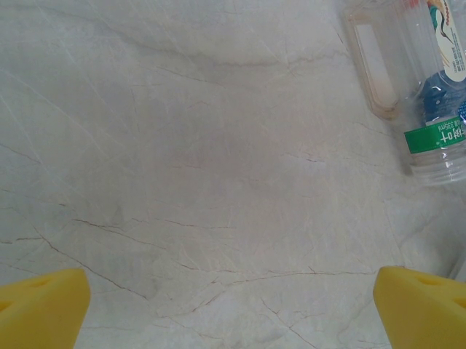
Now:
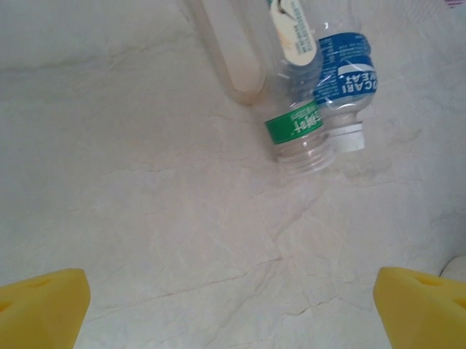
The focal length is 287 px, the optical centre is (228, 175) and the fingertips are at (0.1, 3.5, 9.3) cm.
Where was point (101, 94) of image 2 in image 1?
[280, 91]
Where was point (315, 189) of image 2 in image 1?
[435, 207]
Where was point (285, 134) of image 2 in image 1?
[425, 144]
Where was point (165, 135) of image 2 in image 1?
[321, 132]
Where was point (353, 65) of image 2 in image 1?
out of view
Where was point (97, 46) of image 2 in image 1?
[280, 54]
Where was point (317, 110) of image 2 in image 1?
[461, 125]
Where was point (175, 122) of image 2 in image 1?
[329, 123]
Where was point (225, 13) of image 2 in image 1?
[369, 39]
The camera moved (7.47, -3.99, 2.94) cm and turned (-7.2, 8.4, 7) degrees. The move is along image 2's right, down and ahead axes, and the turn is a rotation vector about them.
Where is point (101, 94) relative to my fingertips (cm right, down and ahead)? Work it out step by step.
In image 1: (280, 91)
Lens distortion: small
Corrected for the turn = (280, 91) rotated by (7.2, -8.4, -7) degrees = (226, 48)
Disparity in x = 226 - 101 = 125 px
Pixels from centre = 226 - 228 = -2 px
Depth = (focal length × move right - pixels from centre × move ahead) / disparity = (287 × 7.47 - (-2) × 2.94) / 125 = (2143.89 - (-5.88)) / 125 = 2149.77 / 125 = 17.2 cm
Right of the camera = (x - centre x) × depth / focal length = (101 - 228) × 17.2 / 287 = -7.6 cm
Down from the camera = (y - centre y) × depth / focal length = (94 - 175) × 17.2 / 287 = -4.9 cm
Offset = (right, down, depth) - fingertips = (-7.6, -4.9, 17.2) - (0.1, 3.5, 9.3) = (-7.7, -8.4, 7.9) cm
Would the fingertips close on that exact spot? no
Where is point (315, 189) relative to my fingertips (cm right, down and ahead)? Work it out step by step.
In image 1: (435, 207)
Lens distortion: small
Corrected for the turn = (435, 207) rotated by (7.2, -8.4, -7) degrees = (377, 149)
Disparity in x = 377 - 315 = 62 px
Pixels from centre = 377 - 228 = 149 px
Depth = (focal length × move right - pixels from centre × move ahead) / disparity = (287 × 7.47 - 149 × 2.94) / 62 = (2143.89 - 438.06) / 62 = 1705.83 / 62 = 27.5 cm
Right of the camera = (x - centre x) × depth / focal length = (315 - 228) × 27.5 / 287 = 8.3 cm
Down from the camera = (y - centre y) × depth / focal length = (189 - 175) × 27.5 / 287 = 1.3 cm
Offset = (right, down, depth) - fingertips = (8.3, 1.3, 27.5) - (0.1, 3.5, 9.3) = (8.2, -2.2, 18.2) cm
Would the fingertips close on that exact spot? no
